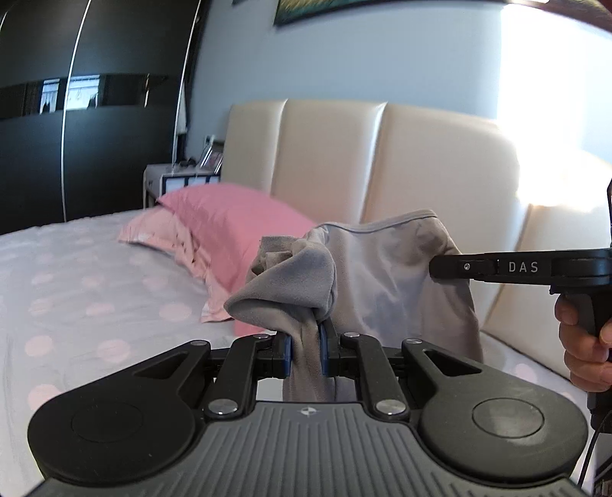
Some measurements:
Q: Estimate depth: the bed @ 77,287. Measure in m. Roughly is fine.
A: 0.55
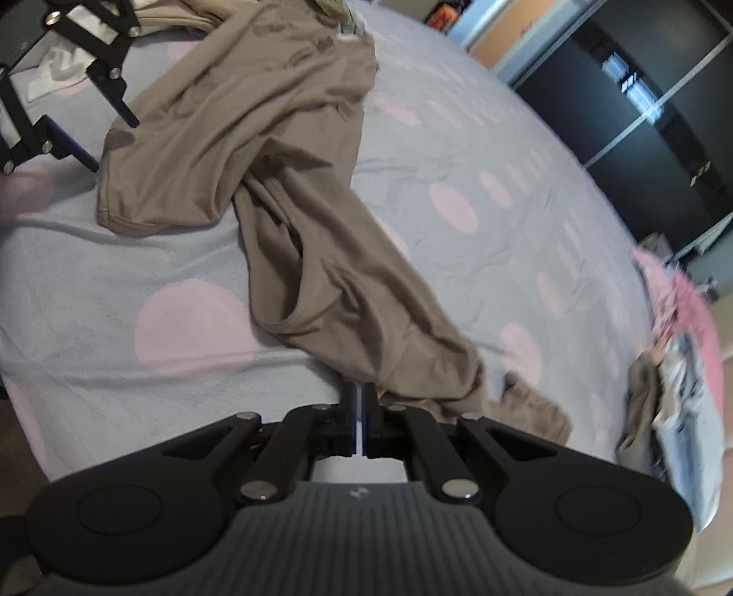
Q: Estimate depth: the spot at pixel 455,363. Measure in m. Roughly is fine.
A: 0.23
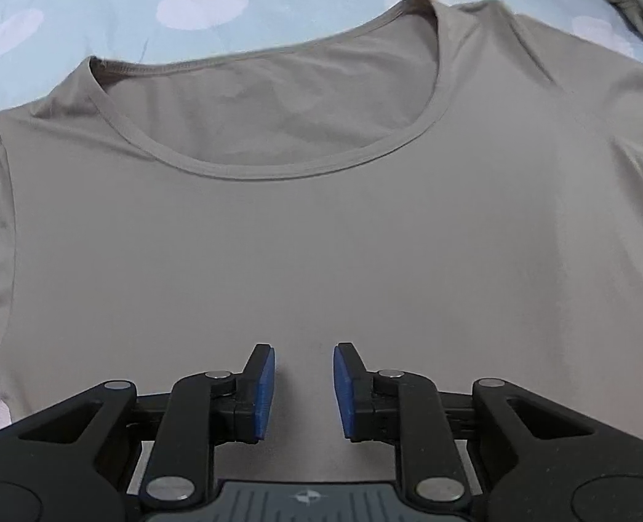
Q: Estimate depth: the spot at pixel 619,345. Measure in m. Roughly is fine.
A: 0.20
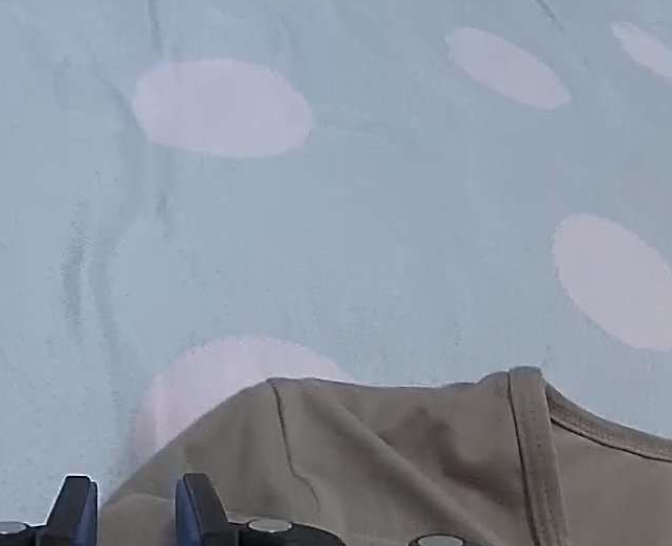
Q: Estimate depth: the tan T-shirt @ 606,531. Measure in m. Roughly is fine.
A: 0.22
